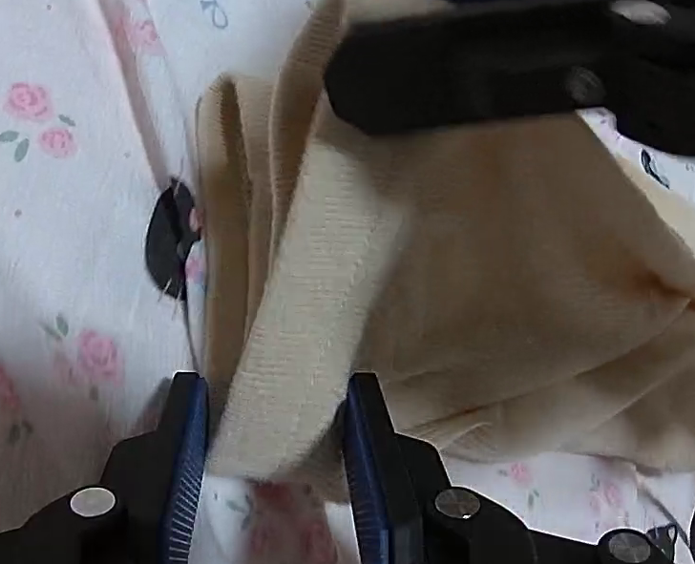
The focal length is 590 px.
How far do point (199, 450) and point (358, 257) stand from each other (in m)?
0.05

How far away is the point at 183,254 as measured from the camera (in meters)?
0.13

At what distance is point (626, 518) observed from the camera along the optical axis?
18.9cm

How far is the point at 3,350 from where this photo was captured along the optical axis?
0.10m

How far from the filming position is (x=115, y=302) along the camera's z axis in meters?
0.12

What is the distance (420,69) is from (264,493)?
0.301 feet

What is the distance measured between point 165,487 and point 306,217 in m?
0.06

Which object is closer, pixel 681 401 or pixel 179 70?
pixel 179 70

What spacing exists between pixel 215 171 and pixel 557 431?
0.12 metres

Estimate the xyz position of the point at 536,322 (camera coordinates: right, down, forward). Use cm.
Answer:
(4.7, 1.0, 13.9)

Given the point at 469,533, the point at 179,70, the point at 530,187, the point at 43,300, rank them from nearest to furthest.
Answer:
the point at 469,533
the point at 43,300
the point at 530,187
the point at 179,70

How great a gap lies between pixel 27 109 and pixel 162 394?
0.07m

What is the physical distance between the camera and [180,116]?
0.14 metres

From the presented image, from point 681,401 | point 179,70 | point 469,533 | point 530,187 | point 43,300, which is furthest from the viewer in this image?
point 681,401

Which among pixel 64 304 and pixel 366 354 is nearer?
pixel 64 304

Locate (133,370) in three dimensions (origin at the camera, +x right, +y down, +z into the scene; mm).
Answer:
(-42, 18, 111)

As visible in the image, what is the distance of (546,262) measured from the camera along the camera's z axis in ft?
0.43

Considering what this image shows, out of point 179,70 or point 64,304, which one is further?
point 179,70

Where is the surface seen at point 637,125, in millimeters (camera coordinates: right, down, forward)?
(40, -20, 71)

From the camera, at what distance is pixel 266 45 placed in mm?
166

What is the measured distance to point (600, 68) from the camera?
0.229ft

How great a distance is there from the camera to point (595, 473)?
18.5cm

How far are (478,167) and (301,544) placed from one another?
91 millimetres
